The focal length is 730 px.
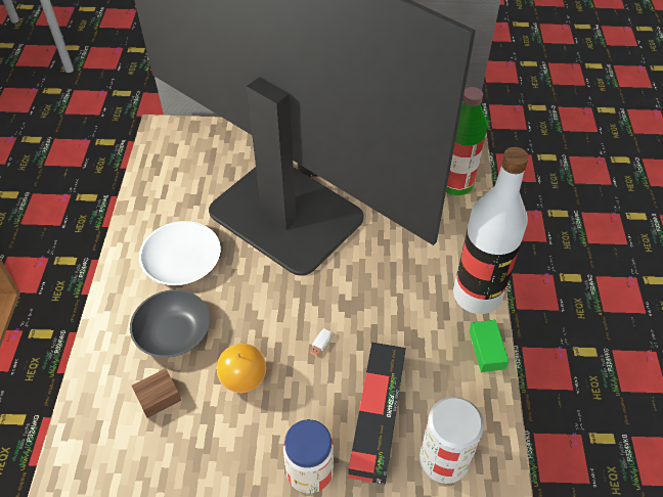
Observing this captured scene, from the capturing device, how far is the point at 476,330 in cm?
105.3

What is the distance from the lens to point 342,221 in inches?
47.17

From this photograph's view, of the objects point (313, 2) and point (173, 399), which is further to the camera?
point (173, 399)

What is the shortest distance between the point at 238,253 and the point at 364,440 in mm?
381

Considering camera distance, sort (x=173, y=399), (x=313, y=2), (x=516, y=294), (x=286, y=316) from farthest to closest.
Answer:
(x=516, y=294)
(x=286, y=316)
(x=173, y=399)
(x=313, y=2)

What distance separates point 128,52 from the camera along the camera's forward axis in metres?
2.588

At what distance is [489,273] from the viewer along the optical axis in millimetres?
1017

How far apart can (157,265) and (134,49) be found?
167.9cm

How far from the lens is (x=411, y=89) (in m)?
0.823

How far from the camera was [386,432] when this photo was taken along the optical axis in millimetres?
951

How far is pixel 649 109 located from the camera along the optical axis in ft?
7.923

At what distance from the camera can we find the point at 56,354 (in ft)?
6.098

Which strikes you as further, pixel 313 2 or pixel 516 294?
pixel 516 294

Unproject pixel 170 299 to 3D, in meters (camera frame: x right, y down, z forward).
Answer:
(-0.239, 0.075, 1.096)

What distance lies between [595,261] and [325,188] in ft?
3.609

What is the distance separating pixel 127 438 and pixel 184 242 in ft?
1.072

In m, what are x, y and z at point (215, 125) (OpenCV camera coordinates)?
(-0.214, -0.227, 1.350)

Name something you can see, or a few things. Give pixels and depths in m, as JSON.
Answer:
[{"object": "plug", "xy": [320, 342], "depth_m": 1.062}, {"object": "bottle", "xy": [493, 238], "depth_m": 0.957}]
